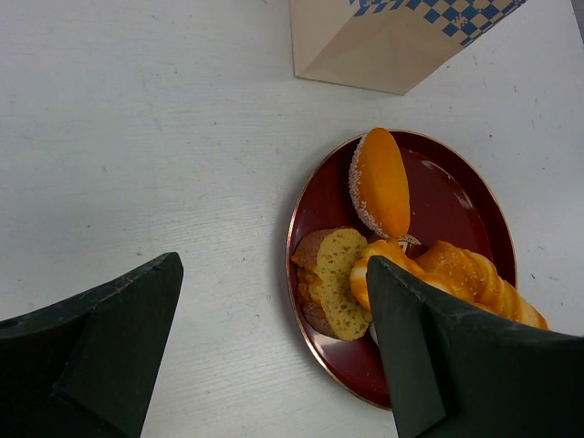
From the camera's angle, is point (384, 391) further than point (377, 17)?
Yes

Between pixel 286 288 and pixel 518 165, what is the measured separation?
15.64 inches

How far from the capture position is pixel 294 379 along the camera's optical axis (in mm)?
344

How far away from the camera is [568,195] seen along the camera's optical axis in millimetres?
540

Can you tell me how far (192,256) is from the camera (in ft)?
1.08

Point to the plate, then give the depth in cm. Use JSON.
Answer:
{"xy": [447, 202], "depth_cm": 44.5}

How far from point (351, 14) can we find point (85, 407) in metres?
0.34

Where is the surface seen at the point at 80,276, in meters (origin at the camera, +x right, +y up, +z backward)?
(-0.169, -0.044, -0.293)

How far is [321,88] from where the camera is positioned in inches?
16.06

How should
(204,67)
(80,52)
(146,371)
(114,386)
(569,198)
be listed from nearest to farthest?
1. (114,386)
2. (146,371)
3. (80,52)
4. (204,67)
5. (569,198)

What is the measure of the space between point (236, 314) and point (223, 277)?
0.119 ft

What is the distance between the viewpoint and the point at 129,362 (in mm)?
100

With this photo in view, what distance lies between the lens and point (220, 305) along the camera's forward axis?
33.0 centimetres

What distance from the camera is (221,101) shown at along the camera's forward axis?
0.36 m

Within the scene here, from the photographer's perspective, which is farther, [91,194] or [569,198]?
[569,198]

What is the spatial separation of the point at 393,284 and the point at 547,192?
54.3cm

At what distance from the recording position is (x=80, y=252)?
0.30m

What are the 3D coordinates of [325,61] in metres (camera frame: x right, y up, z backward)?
(0.042, 0.168, -0.372)
